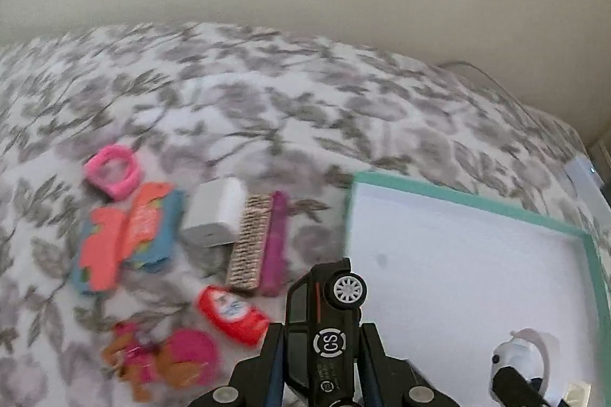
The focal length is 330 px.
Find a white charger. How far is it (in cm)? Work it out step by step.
Position in the image: (216, 206)
Edges: (206, 246), (221, 177)
Size in pixels = √((221 − 206)² + (246 − 177)²) = 71 px
Real size ≈ 5.3 cm
Depth = focal length × real size ÷ size in pixels = 330 × 5.3 ÷ 71 = 24.6 cm
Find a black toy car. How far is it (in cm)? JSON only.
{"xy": [324, 315], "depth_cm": 10.5}
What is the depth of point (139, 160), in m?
0.274
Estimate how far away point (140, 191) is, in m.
0.236
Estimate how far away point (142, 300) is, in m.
0.219
